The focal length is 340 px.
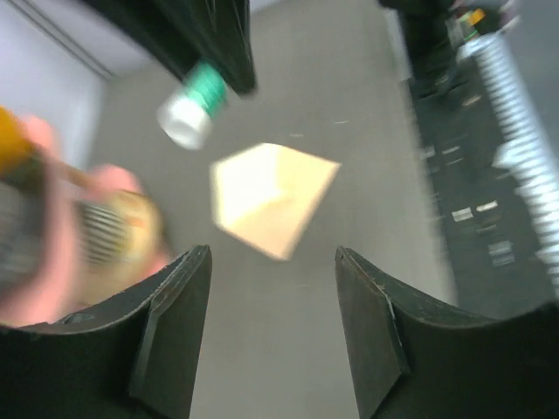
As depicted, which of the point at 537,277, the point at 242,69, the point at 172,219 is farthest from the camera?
the point at 172,219

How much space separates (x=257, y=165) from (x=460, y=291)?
0.336m

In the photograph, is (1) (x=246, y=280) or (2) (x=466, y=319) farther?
(1) (x=246, y=280)

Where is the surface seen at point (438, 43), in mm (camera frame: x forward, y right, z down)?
(475, 221, -235)

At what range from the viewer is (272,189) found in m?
0.521

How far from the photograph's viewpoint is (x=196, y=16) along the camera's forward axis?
152 mm

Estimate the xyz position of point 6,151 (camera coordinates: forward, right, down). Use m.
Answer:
(0.466, -0.376, -0.082)

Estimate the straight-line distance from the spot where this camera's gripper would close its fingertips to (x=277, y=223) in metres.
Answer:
0.346

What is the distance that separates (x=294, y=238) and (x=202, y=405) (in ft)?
0.817

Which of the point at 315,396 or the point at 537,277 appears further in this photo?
the point at 315,396

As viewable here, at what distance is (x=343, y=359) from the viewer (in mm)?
393

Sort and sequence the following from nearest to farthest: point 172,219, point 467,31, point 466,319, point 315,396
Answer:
point 466,319 < point 315,396 < point 467,31 < point 172,219

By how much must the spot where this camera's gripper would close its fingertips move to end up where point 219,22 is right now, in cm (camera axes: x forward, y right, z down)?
(1.7, -2.6, -11.0)

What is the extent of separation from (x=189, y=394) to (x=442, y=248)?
0.354 metres

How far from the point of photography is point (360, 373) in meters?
0.107

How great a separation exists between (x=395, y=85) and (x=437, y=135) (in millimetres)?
108

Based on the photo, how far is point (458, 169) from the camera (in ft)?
1.373

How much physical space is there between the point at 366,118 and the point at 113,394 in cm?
49.6

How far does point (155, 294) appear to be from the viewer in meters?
0.090

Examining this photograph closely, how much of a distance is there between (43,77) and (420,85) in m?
0.806

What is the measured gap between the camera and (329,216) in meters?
0.468

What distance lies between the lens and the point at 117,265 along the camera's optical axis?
0.544m

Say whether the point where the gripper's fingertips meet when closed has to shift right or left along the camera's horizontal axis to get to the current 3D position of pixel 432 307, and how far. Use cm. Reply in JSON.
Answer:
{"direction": "right", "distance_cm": 3.9}

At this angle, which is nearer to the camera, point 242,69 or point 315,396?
point 242,69

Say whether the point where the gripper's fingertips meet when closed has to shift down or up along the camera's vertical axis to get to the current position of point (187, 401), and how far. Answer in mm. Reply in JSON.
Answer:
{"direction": "down", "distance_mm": 44}

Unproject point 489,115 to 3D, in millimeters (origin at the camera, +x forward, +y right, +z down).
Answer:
(426, 263, -120)

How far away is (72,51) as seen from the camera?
84.3 centimetres
